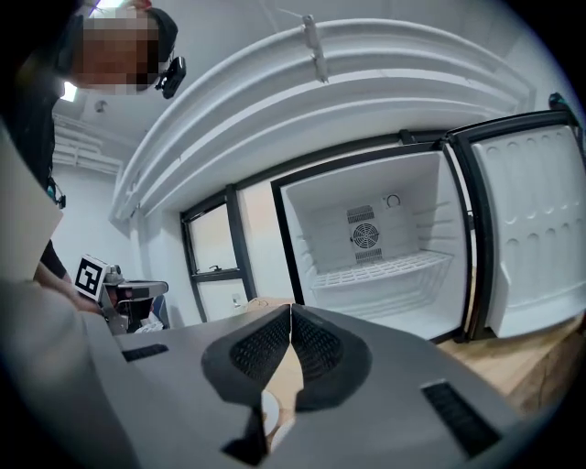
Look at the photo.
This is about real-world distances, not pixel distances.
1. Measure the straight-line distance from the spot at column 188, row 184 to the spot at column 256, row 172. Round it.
0.7 m.
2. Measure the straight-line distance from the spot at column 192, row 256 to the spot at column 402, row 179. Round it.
2.1 m.
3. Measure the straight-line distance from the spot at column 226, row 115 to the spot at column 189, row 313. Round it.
2.1 m.
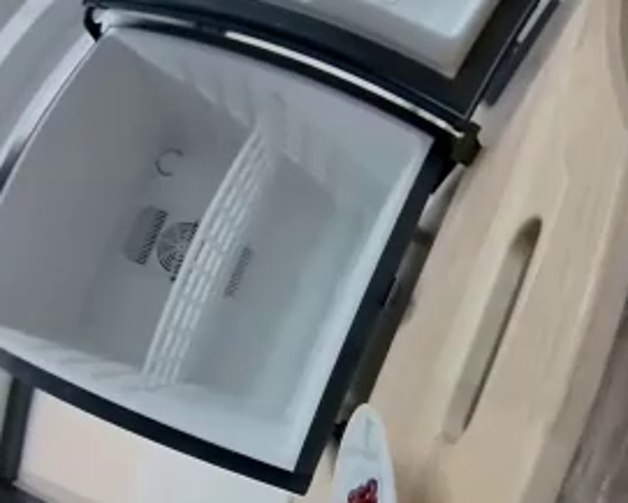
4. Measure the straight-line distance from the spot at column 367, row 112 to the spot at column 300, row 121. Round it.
0.1 m.
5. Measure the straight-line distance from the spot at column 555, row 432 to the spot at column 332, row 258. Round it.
0.5 m.
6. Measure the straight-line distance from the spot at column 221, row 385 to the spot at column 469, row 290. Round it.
0.4 m.
